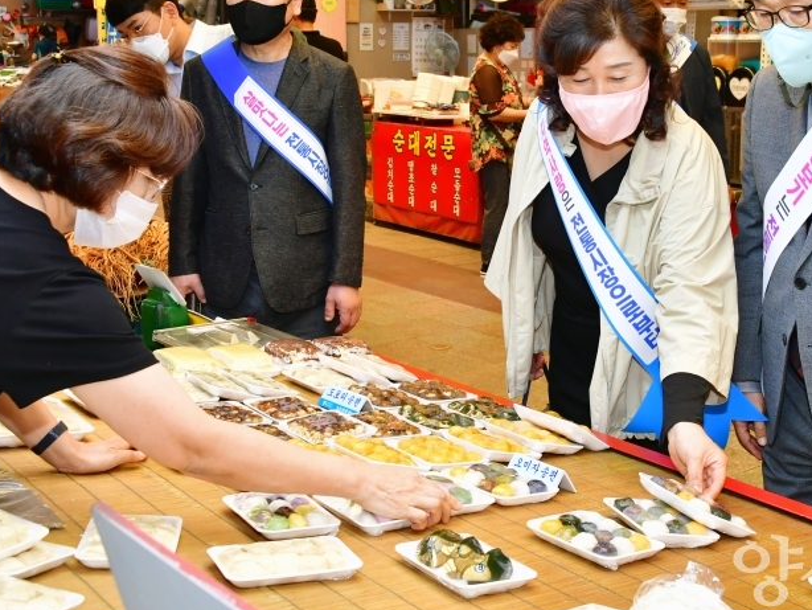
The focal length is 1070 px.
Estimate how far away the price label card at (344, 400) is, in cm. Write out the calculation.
Edge pixels: (320, 395), (370, 408)
Physical size ≈ 11.5 cm
Apparent size = √((370 − 320)² + (408 − 395)²) = 52 px
Depth = focal length × physical size ÷ apparent size = 1070 × 11.5 ÷ 52 = 236.6 cm
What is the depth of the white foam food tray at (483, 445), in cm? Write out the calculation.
Edge pixels: (447, 430), (538, 459)
Physical size ≈ 19.0 cm
Apparent size = √((538 − 447)² + (459 − 430)²) = 96 px
Depth = focal length × physical size ÷ apparent size = 1070 × 19.0 ÷ 96 = 211.8 cm
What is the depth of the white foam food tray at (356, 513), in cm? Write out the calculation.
Edge pixels: (313, 496), (402, 528)
Physical size ≈ 15.9 cm
Apparent size = √((402 − 313)² + (528 − 496)²) = 95 px
Depth = focal length × physical size ÷ apparent size = 1070 × 15.9 ÷ 95 = 179.1 cm
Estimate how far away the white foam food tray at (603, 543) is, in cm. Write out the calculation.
Edge pixels: (527, 522), (664, 546)
Physical size ≈ 22.3 cm
Apparent size = √((664 − 527)² + (546 − 522)²) = 139 px
Depth = focal length × physical size ÷ apparent size = 1070 × 22.3 ÷ 139 = 171.7 cm
